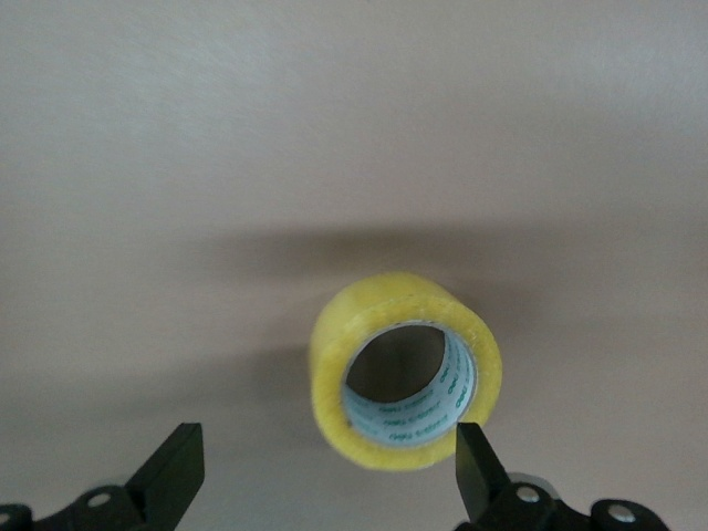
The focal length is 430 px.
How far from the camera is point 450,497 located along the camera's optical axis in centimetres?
33.0

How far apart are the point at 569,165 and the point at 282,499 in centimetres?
30.5

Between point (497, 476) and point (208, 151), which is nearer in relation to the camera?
point (497, 476)

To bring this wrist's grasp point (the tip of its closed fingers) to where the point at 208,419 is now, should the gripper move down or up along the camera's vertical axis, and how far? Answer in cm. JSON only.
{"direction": "down", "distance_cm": 3.7}

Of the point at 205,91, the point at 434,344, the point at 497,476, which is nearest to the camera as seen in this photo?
the point at 497,476

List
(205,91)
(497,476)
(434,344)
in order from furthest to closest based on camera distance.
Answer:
(434,344), (205,91), (497,476)

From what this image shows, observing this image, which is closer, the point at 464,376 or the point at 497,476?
the point at 497,476

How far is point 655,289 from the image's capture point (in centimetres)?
31.4

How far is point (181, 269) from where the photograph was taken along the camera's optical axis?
25.7cm

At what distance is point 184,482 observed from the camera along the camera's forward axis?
0.134 meters

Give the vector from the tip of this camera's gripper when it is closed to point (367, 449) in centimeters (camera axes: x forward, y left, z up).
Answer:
(8.6, -1.6, -4.3)

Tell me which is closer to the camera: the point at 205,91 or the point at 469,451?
the point at 469,451

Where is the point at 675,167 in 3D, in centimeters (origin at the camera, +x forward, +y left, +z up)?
(29.3, -21.9, 7.1)

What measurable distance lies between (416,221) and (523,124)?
0.091m

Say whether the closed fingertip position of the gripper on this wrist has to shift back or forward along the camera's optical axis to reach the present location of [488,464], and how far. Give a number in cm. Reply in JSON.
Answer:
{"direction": "back", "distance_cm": 4.4}

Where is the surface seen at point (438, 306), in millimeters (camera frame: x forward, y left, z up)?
(233, -44, -20)

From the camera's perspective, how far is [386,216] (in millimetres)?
268

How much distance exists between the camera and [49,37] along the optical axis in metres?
0.218

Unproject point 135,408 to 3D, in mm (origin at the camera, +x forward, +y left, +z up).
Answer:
(274, 143, -89)

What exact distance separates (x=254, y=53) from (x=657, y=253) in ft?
0.994

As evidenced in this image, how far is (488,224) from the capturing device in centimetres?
28.0

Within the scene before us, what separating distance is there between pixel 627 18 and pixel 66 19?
31.9cm

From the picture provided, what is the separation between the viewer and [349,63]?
24.3cm

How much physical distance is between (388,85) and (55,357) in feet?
0.845

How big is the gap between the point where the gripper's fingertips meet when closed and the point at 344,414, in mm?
79

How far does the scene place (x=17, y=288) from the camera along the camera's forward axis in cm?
24.4

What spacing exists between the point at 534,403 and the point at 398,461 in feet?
0.418
